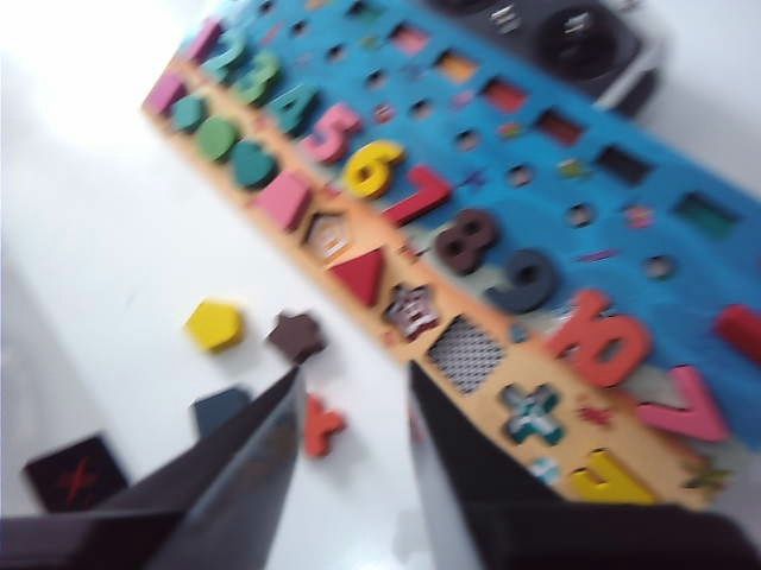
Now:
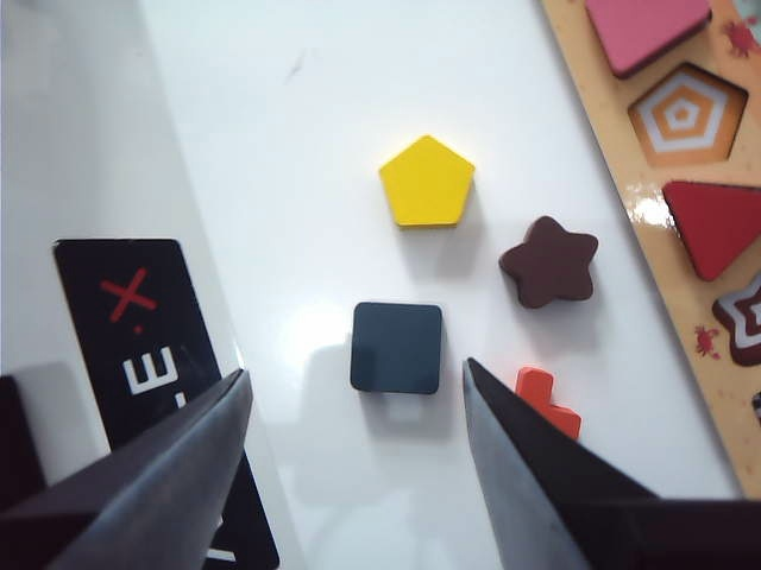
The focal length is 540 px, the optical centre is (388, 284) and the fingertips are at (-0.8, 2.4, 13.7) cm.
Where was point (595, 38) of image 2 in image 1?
[274, 219]
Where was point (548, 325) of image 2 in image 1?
[315, 370]
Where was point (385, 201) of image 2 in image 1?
[196, 340]
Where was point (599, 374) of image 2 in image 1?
[352, 385]
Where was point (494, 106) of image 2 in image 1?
[240, 270]
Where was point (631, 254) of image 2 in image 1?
[337, 313]
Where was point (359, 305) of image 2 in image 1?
[191, 406]
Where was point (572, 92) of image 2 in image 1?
[274, 248]
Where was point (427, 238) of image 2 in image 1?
[230, 351]
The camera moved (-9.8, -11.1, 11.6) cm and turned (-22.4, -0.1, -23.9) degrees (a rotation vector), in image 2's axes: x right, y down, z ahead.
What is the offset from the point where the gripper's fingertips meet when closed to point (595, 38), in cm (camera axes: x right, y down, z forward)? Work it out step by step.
Same point in image 1: (274, 219)
Lens distortion: small
Corrected for the turn = (274, 219) rotated by (22.4, 0.1, 23.9) degrees = (348, -62)
Disparity in x = 348 - 595 = -247 px
Pixels from centre = 348 - 388 = -40 px
Depth = (focal length * move right - pixels from centre * move ahead) / disparity = (540 * (-9.8) - (-40) * 11.6) / (-247) = (-5292 - (-464)) / (-247) = -4828 / (-247) = 19.5 cm
Right of the camera = (x - centre x) * depth / focal length = (595 - 388) * 19.5 / 540 = 7.5 cm
Down from the camera = (y - centre y) * depth / focal length = (38 - 284) * 19.5 / 540 = -8.9 cm
Offset = (right, down, depth) - fingertips = (7.5, -8.9, 19.5) - (-0.8, 2.4, 13.7) = (8.3, -11.3, 5.8) cm
Would closing now pinch that exact spot? no
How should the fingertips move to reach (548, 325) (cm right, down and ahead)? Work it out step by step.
Same point in image 1: (315, 370)
Lens distortion: small
Corrected for the turn = (315, 370) rotated by (22.4, 0.1, 23.9) degrees = (329, 124)
Disparity in x = 329 - 548 = -219 px
Pixels from centre = 329 - 388 = -59 px
Depth = (focal length * move right - pixels from centre * move ahead) / disparity = (540 * (-9.8) - (-59) * 11.6) / (-219) = (-5292 - (-684.4)) / (-219) = -4607.6 / (-219) = 21.0 cm
Right of the camera = (x - centre x) * depth / focal length = (548 - 388) * 21.0 / 540 = 6.2 cm
Down from the camera = (y - centre y) * depth / focal length = (325 - 284) * 21.0 / 540 = 1.6 cm
Offset = (right, down, depth) - fingertips = (6.2, 1.6, 21.0) - (-0.8, 2.4, 13.7) = (7.0, -0.8, 7.3) cm
Would closing now pinch that exact spot? no
